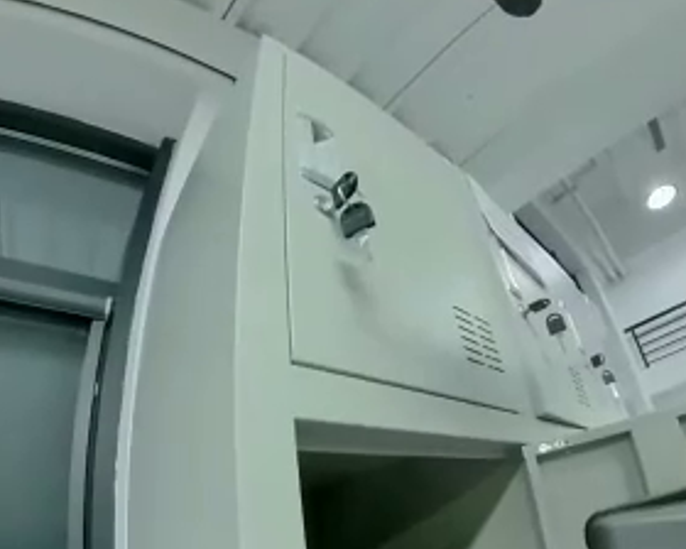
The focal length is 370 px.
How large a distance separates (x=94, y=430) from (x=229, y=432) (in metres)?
0.724

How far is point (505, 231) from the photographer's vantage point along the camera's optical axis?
1.934 ft

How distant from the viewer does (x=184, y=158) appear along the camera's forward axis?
941 millimetres

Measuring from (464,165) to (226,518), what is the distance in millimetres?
1988

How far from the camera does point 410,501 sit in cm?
38.3

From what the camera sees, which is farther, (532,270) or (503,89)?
(503,89)

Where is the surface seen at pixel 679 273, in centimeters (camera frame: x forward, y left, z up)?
(470.2, -518.5, 40.9)

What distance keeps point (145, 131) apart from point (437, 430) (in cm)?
143.1

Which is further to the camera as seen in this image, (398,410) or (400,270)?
(400,270)

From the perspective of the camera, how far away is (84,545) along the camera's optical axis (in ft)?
1.636

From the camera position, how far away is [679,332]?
450.3 centimetres

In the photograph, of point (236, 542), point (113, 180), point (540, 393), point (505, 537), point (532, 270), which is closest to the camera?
point (236, 542)

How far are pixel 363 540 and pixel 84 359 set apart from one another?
28.68 inches

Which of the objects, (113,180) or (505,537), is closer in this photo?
(505,537)

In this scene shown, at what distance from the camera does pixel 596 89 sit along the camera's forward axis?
1452mm

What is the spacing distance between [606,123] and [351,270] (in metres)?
1.754

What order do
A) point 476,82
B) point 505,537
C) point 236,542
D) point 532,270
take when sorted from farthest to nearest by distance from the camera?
point 476,82 → point 532,270 → point 505,537 → point 236,542

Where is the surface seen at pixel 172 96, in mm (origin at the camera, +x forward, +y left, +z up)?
(1207, 549, 609)

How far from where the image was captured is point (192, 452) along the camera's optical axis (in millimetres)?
190

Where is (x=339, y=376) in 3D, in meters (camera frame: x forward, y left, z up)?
(0.199, 0.002, -0.055)

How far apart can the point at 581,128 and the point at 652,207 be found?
495.1 centimetres

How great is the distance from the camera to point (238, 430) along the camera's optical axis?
0.144 m

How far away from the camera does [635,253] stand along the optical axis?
17.629 feet
